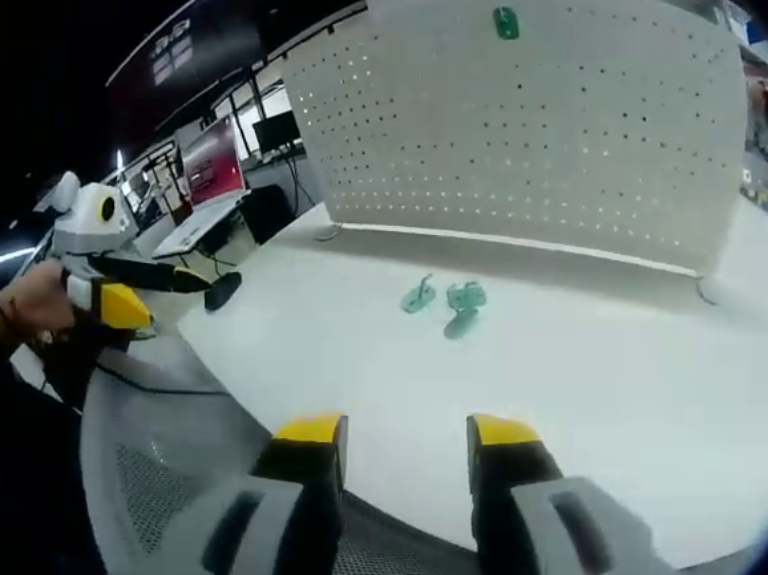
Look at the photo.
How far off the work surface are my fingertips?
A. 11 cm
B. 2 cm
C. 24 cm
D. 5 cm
A
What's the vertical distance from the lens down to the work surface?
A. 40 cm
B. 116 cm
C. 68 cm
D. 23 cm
D
